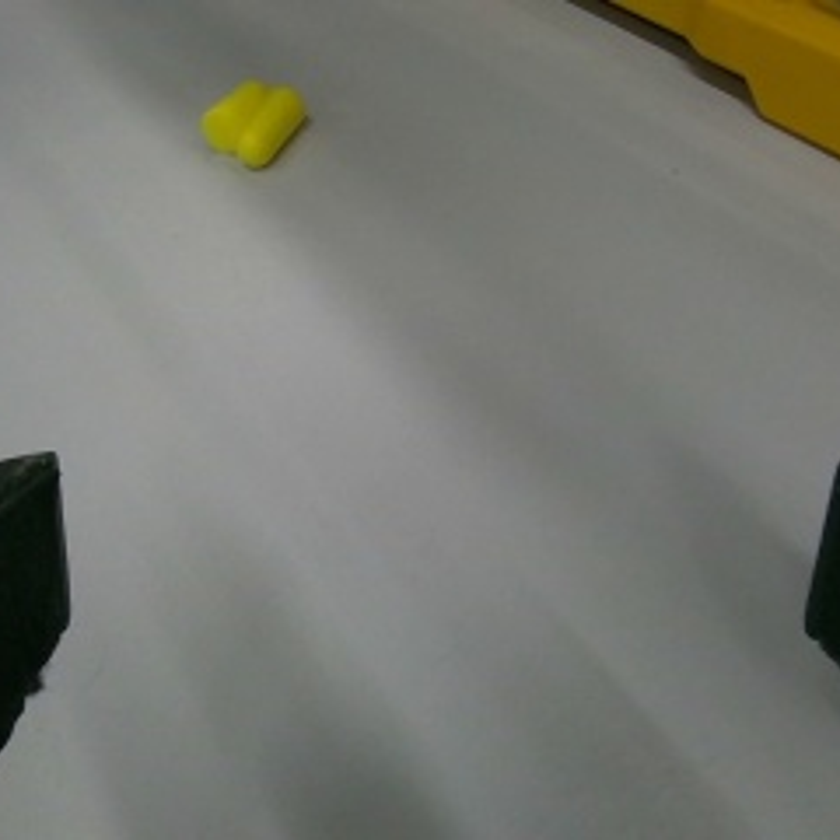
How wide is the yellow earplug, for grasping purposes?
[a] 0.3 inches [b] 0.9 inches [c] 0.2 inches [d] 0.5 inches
[b] 0.9 inches
